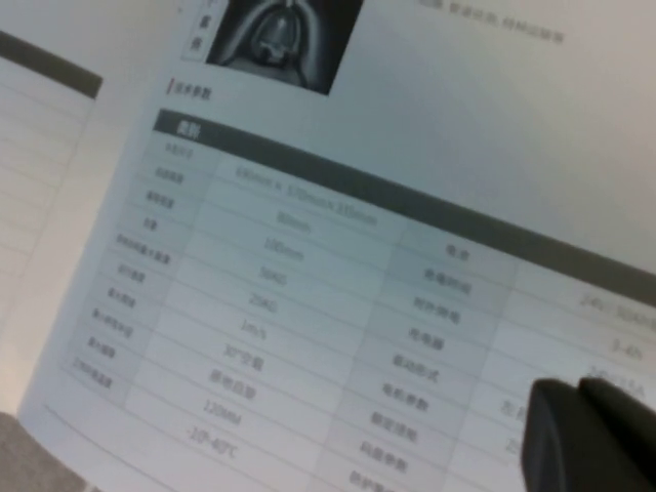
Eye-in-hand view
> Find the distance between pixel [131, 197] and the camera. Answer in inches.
7.6 inches.
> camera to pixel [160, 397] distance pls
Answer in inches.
7.0 inches.
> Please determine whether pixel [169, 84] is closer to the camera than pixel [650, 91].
No.
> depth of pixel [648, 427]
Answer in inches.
3.7 inches.
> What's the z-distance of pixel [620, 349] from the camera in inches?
5.9 inches.
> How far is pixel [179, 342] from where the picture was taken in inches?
7.0 inches.
